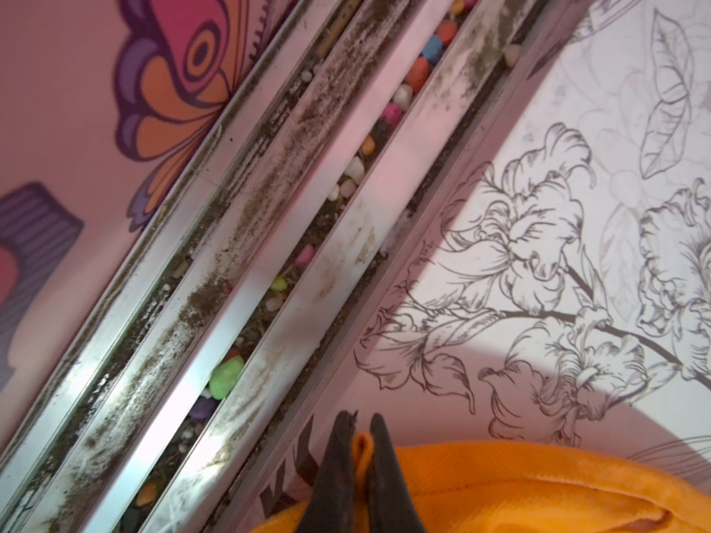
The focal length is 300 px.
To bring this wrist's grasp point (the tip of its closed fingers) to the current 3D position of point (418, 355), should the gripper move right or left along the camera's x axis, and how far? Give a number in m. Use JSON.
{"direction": "right", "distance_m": 0.023}

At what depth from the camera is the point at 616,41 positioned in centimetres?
12.0

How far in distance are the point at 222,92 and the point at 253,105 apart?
1.6cm

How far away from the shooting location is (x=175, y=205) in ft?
0.434

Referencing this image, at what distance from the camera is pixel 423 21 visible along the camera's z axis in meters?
0.116

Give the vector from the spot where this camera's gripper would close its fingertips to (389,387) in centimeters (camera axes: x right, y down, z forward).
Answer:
(1.1, -0.5, 2.1)

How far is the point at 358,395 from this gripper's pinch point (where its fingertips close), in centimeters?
1.8

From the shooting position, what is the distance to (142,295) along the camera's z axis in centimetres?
13.5

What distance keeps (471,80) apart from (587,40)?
0.046 meters

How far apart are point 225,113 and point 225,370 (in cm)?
10.1

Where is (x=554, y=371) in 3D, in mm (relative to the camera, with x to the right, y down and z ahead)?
(94, 46, 139)

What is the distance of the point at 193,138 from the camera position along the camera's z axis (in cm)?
12.2

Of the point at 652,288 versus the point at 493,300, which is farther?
the point at 652,288

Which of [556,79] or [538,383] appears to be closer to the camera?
[556,79]

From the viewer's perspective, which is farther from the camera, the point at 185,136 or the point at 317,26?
the point at 317,26

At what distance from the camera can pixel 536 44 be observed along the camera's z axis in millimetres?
128

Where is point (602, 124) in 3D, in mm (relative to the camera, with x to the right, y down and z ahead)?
(106, -57, 124)

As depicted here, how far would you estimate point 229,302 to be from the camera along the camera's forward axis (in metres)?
0.116

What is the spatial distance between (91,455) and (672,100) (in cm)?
30.4

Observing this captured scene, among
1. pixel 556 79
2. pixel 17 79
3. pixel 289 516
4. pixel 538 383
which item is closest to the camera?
pixel 17 79

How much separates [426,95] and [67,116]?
0.111m

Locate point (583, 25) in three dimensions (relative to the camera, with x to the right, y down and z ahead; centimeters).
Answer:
(9.0, -8.9, 11.4)

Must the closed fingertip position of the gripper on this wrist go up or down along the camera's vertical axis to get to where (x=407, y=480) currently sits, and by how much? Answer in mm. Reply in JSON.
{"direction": "down", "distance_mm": 21}

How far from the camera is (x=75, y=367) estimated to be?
0.133 meters

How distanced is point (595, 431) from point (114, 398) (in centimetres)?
23.4

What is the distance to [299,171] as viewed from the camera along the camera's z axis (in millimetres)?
141

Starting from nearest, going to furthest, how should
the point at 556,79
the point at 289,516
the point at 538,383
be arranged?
the point at 289,516 < the point at 556,79 < the point at 538,383
